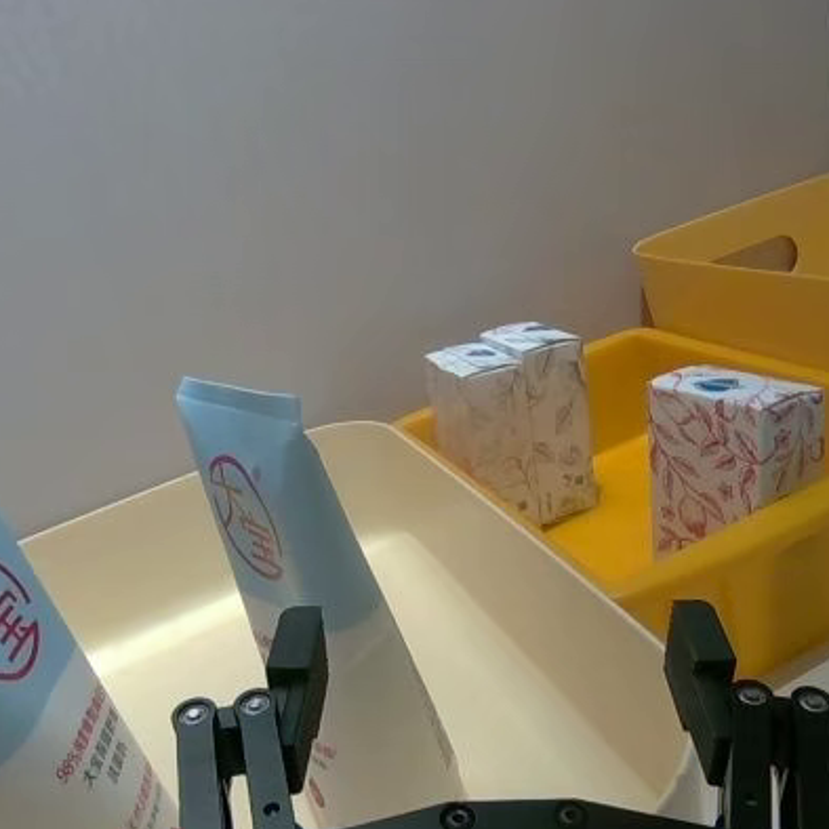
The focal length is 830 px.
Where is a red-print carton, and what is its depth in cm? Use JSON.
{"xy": [735, 436], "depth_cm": 30.3}
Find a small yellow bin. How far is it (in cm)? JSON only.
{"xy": [815, 562], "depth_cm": 30.7}
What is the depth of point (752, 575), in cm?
29.3
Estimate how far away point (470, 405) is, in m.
0.413
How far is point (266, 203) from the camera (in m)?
0.438
